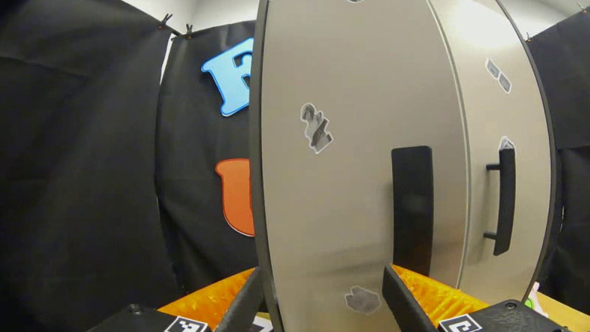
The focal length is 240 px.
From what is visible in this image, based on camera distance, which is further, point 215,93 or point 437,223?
point 215,93

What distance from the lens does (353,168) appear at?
0.820 feet

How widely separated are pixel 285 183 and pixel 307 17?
0.281 meters

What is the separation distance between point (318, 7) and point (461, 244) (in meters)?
0.387

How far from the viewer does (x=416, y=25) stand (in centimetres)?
19.0

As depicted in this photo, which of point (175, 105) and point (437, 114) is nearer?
point (437, 114)

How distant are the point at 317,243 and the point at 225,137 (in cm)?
80.2

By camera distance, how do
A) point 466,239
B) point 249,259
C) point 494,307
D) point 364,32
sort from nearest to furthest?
1. point 494,307
2. point 466,239
3. point 364,32
4. point 249,259

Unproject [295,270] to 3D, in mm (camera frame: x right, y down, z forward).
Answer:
(-4, 169, 312)

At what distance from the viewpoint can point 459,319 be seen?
6.0cm

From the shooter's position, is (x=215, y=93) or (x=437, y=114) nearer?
(x=437, y=114)

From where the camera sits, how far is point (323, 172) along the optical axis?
278mm

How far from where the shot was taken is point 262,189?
1.154ft

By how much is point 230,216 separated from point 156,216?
0.330m

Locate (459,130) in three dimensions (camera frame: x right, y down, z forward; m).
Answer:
(0.144, -0.036, 0.172)

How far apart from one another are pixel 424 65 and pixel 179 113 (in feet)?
3.392

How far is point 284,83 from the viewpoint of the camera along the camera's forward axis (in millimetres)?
320

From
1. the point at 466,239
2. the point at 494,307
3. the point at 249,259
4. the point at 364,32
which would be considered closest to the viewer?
the point at 494,307

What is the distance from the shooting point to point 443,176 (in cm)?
18.3

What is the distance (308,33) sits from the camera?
292 mm

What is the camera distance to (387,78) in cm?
21.9

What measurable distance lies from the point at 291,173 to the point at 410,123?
0.166m

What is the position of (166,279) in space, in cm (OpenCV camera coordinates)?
(-57.9, 54.4, 81.9)
